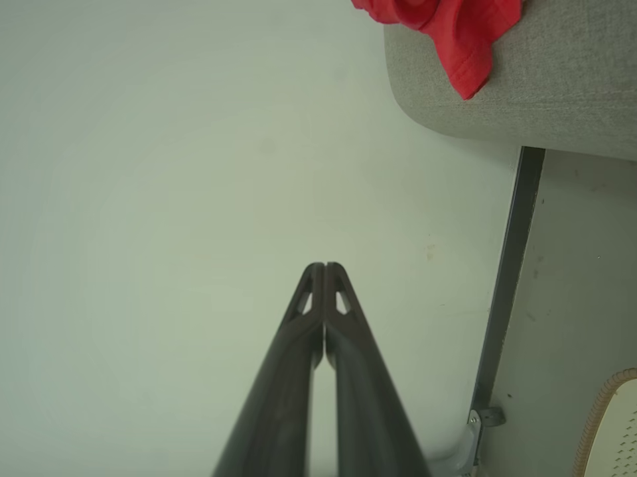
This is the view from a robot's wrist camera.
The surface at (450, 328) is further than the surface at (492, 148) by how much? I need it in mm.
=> 147
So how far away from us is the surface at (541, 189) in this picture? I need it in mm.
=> 584
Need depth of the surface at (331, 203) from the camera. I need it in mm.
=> 573
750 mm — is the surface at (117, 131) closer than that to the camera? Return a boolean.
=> true
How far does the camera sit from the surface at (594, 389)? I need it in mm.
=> 486
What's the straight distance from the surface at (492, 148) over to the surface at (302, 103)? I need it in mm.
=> 328
